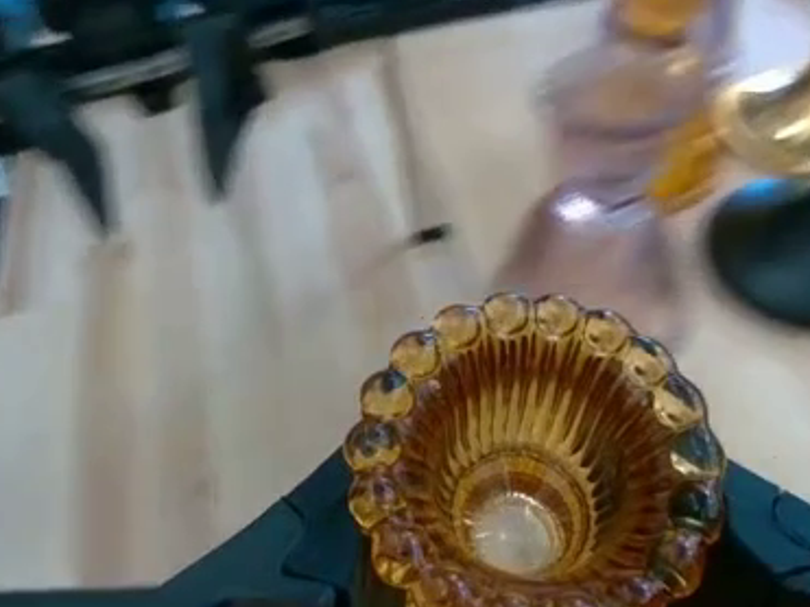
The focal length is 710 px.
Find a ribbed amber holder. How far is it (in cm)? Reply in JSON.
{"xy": [533, 448], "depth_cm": 8.9}
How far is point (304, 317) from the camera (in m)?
0.445
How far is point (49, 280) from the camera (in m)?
0.481
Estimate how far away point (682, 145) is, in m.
0.274
